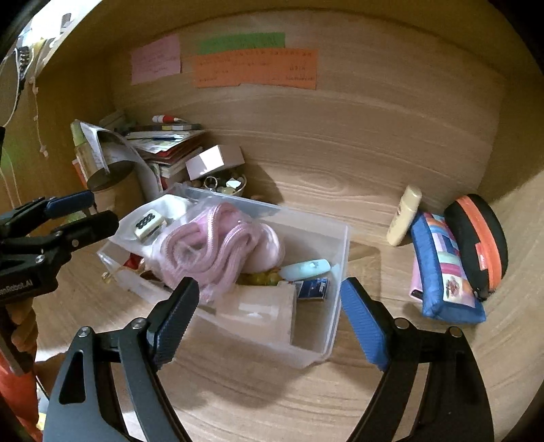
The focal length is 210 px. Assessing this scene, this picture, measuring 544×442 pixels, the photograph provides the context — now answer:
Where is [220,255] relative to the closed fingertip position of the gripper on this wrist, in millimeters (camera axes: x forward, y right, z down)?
(48, -43, -12)

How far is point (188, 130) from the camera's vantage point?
30.2cm

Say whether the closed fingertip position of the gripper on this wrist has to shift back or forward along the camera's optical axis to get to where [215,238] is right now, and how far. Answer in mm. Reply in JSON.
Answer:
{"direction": "forward", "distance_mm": 52}

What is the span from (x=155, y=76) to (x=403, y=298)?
0.548 m

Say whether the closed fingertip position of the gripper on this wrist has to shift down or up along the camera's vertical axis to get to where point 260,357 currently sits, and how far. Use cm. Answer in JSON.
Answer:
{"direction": "down", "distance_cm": 9.2}

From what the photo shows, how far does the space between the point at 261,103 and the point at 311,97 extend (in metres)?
0.075

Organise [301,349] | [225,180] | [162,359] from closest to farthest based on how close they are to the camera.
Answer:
[162,359] → [301,349] → [225,180]

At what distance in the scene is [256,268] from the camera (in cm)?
21.8

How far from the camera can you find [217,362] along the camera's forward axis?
17.2 cm

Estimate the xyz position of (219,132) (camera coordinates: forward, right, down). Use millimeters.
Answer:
(324, -84, -160)

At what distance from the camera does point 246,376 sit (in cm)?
16.3

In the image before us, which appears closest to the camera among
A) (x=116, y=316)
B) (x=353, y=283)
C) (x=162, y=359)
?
(x=162, y=359)

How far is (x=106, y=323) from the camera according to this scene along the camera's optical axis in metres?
0.182

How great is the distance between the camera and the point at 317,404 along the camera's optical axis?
0.139 meters

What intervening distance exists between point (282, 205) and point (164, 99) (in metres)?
0.307

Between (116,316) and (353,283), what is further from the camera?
(116,316)

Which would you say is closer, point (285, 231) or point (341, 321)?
point (341, 321)

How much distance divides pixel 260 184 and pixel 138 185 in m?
0.209

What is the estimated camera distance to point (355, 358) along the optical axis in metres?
0.172

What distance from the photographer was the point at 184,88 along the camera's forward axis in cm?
28.5

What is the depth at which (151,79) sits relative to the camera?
283 millimetres

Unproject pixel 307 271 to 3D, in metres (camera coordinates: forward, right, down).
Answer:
(0.243, 0.046, 0.053)

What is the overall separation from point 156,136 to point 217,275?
249 millimetres

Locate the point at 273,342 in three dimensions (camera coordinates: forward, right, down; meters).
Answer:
(0.130, 0.003, 0.080)

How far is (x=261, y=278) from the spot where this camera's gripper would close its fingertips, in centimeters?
8.2

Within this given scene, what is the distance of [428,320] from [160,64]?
58.6 centimetres
